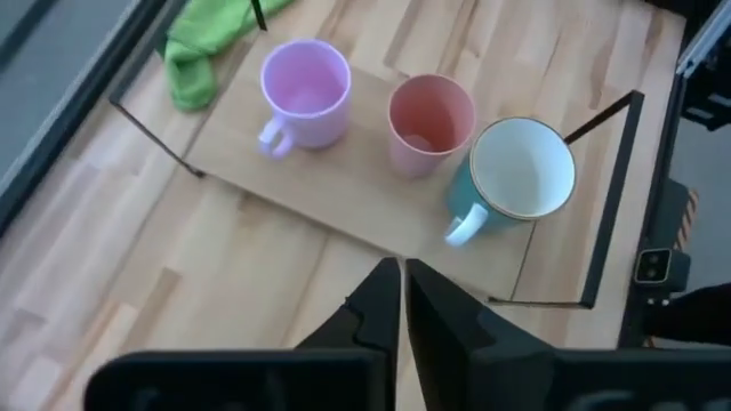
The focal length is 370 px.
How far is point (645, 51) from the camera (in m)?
0.55
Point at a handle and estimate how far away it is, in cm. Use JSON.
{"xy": [463, 228], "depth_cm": 33.8}
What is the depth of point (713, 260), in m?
1.22
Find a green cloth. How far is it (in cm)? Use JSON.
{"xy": [214, 21], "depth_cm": 50.3}
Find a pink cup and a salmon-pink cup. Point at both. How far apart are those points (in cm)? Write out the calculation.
Pink cup: pixel (305, 70), depth ≈ 39.7 cm
Salmon-pink cup: pixel (432, 115), depth ≈ 38.5 cm
Gap across the image ≈ 14.4 cm
Depth gap = 39.7 - 38.5 = 1.2 cm
Straight-line distance = sqrt(gap across the image^2 + depth gap^2) = sqrt(14.4^2 + 1.2^2) = 14.4 cm
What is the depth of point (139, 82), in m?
0.49
